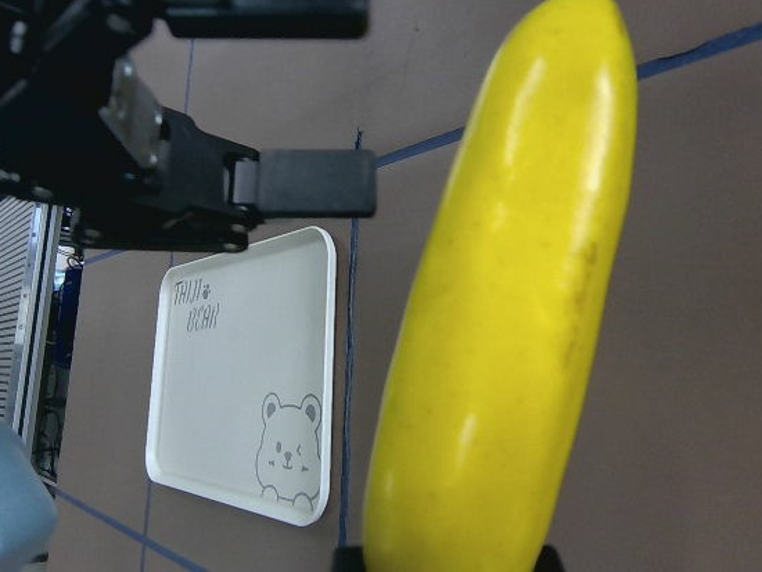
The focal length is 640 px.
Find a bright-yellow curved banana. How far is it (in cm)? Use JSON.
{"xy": [489, 370], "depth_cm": 11.4}
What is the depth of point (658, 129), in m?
0.37
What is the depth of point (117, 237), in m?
0.25
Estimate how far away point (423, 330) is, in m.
0.12
